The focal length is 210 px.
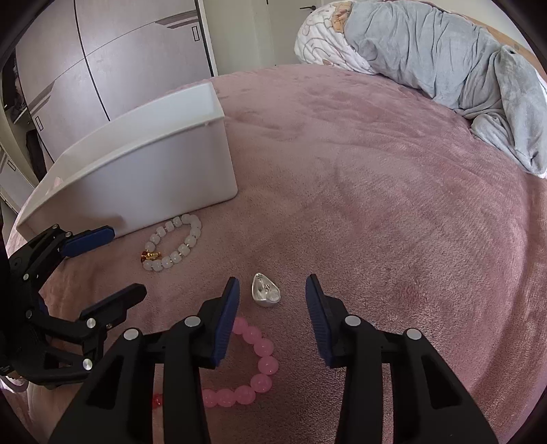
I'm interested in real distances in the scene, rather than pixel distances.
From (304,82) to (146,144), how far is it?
53.0cm

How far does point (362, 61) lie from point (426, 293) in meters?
0.85

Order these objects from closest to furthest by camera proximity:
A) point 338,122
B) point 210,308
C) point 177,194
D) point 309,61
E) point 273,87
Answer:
point 210,308 < point 177,194 < point 338,122 < point 273,87 < point 309,61

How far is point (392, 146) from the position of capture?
25.7cm

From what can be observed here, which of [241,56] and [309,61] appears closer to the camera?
[309,61]

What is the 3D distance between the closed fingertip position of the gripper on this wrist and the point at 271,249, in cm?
4.3

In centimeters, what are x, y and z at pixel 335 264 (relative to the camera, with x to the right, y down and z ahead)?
(4.6, 2.8, 15.0)

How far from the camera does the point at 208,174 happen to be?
0.19 metres

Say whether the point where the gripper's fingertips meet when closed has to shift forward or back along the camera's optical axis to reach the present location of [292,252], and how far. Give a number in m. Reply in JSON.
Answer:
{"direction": "forward", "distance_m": 0.034}

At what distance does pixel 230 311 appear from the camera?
93 millimetres

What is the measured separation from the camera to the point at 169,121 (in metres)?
0.26

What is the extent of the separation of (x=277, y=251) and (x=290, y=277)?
2.5 cm

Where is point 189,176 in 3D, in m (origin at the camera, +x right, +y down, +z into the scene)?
(-0.078, -0.047, 0.180)

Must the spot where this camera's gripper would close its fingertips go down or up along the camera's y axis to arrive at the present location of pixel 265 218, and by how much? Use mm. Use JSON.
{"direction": "up", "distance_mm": 45}

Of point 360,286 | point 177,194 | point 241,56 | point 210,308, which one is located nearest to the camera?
point 210,308

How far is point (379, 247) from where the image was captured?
0.15m

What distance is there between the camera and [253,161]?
0.854 ft

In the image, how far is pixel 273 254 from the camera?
16.4 centimetres

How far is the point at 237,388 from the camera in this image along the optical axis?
94 mm

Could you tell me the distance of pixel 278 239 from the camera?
0.570 ft

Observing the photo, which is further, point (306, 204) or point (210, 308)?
point (306, 204)

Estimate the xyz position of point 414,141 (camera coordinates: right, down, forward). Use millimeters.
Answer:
(231, -141, 267)

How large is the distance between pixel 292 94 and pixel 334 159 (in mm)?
299

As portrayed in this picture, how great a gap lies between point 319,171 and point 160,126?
0.25 m

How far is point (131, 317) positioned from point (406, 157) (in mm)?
364

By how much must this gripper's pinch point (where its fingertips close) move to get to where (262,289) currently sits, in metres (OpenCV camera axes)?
(-0.009, 0.007, 0.015)

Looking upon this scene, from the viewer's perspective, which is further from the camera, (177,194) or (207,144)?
(177,194)
